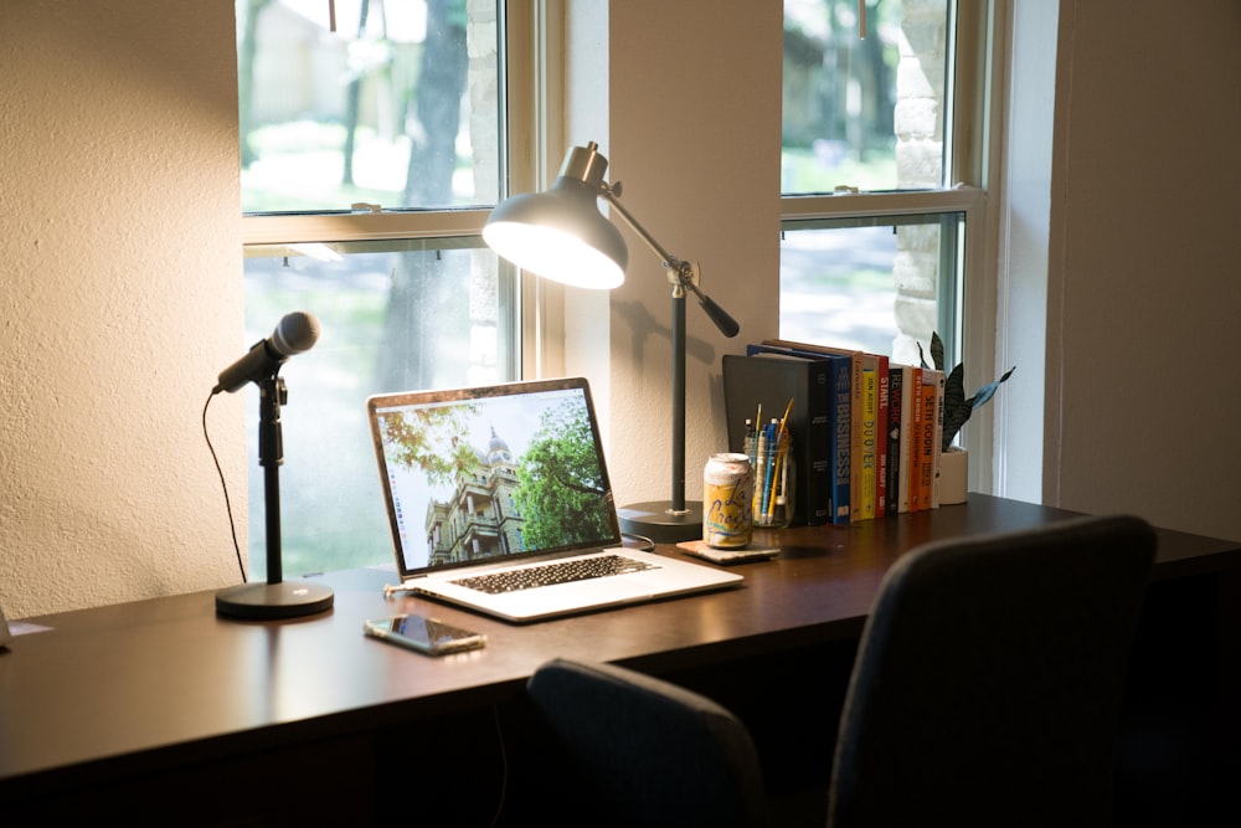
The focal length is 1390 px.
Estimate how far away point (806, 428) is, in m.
2.266
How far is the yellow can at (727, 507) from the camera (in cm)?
206.1
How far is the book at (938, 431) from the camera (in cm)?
238.9
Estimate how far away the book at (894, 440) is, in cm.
234.8
